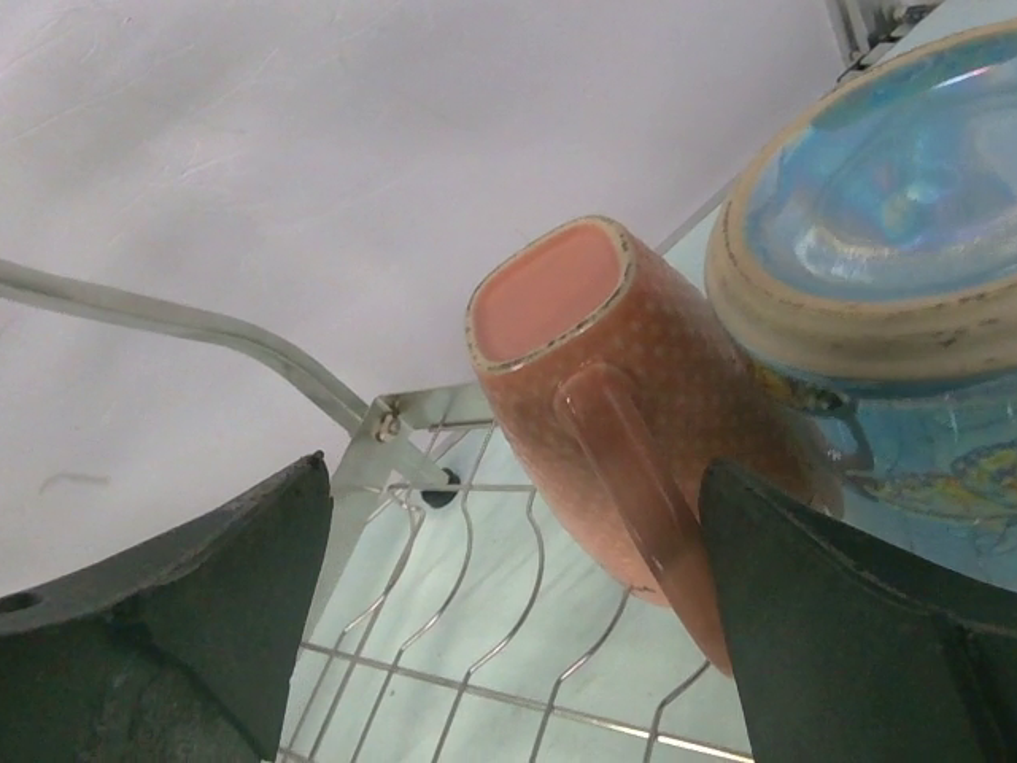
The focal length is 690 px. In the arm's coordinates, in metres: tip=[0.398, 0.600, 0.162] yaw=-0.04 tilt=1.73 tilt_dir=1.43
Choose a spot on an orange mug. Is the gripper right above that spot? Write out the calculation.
Orange mug: at (612, 366)
Spot straight below the gripper: (576, 523)
Offset right in the picture ≈ 0.027 m
Offset up in the picture ≈ 0.012 m
Picture right, in the arm's axes = (cos(yaw), sin(yaw)) = (cos(-0.04), sin(-0.04)) = (0.999, -0.040)
Picture up, in the arm's axes = (-sin(yaw), cos(yaw)) = (0.040, 0.999)
Move = offset right × picture right + offset up × picture up = 0.027 × (0.999, -0.040) + 0.012 × (0.040, 0.999) = (0.027, 0.011) m
New position = tip + move = (0.398, 0.600) + (0.027, 0.011) = (0.425, 0.611) m
Length of the move = √(0.027² + 0.011²) = 0.029 m
Lined up (within 0.02 m)? 0.029 ≥ 0.02, so no
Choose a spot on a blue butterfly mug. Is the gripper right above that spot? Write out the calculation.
Blue butterfly mug: at (949, 271)
Spot straight below the gripper: (576, 523)
Offset right in the picture ≈ 0.086 m
Offset up in the picture ≈ -0.016 m (measured in the arm's xy plane; from this camera angle, the point appears above the landing spot)
Picture right, in the arm's axes = (cos(yaw), sin(yaw)) = (cos(-0.04), sin(-0.04)) = (0.999, -0.040)
Picture up, in the arm's axes = (-sin(yaw), cos(yaw)) = (0.040, 0.999)
Move = offset right × picture right + offset up × picture up = 0.086 × (0.999, -0.040) + (-0.016) × (0.040, 0.999) = (0.085, -0.019) m
New position = tip + move = (0.398, 0.600) + (0.085, -0.019) = (0.483, 0.581) m
Length of the move = √(0.085² + (-0.019)²) = 0.087 m
Lined up (within 0.02 m)? 0.087 ≥ 0.02, so no
